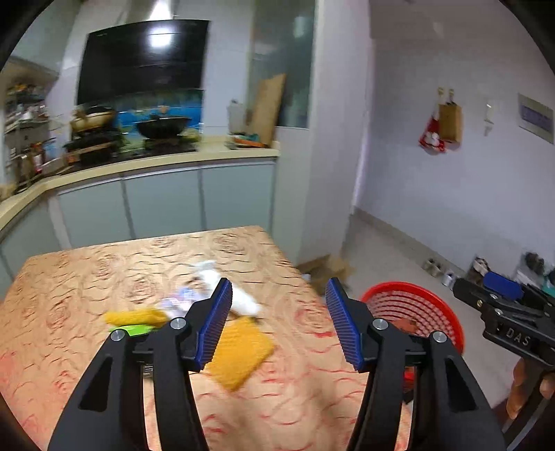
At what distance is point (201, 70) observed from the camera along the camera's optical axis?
996 millimetres

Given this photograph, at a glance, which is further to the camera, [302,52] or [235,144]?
[235,144]

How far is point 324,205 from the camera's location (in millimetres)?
984

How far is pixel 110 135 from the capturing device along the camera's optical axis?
737 mm

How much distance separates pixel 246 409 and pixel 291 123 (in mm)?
1011

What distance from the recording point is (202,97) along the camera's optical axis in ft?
3.846

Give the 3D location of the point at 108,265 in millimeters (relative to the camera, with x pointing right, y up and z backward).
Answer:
(-319, -65, -307)

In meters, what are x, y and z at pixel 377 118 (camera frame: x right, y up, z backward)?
(1.058, 1.178, -1.844)

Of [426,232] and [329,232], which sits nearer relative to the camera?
[329,232]

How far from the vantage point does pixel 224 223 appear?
107.1cm

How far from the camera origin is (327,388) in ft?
0.578

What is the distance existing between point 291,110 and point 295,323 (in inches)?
36.57

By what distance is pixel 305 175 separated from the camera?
0.887 metres

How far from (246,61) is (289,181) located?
1028 mm

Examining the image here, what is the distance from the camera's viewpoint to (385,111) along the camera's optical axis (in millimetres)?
1729

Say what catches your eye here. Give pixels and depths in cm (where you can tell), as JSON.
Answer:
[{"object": "orange patterned cloth", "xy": [87, 278]}, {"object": "white crumpled tissue", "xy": [215, 278]}, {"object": "kitchen counter", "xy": [156, 163], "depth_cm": 77.6}, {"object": "yellow sponge cloth", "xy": [243, 350], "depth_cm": 19.9}, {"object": "yellow wrapper", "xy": [135, 316], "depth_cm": 18.2}]

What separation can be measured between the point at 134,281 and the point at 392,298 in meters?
0.458

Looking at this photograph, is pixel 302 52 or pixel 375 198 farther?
pixel 375 198
